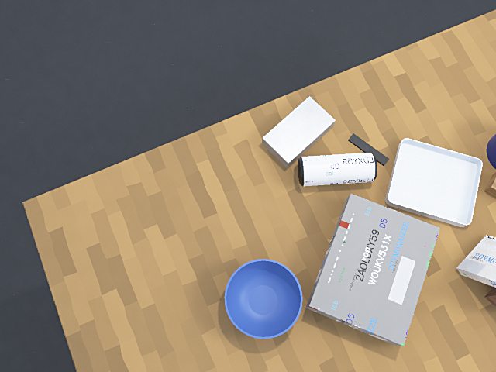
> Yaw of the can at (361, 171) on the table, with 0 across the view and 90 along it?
approx. 4°
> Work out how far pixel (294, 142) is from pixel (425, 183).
approx. 9.9 in
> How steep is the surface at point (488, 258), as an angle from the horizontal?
approx. 59°
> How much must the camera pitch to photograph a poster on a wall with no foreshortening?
approx. 73°
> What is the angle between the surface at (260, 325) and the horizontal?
approx. 44°
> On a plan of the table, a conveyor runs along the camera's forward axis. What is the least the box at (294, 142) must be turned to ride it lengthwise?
approx. 48°
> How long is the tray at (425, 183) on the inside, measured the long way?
approx. 5.8 in
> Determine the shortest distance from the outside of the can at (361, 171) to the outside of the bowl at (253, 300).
approx. 5.8 in
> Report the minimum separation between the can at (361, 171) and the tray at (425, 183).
approx. 1.2 in
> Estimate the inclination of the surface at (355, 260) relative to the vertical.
approx. 90°
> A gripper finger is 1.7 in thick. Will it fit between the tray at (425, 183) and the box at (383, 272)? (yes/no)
no
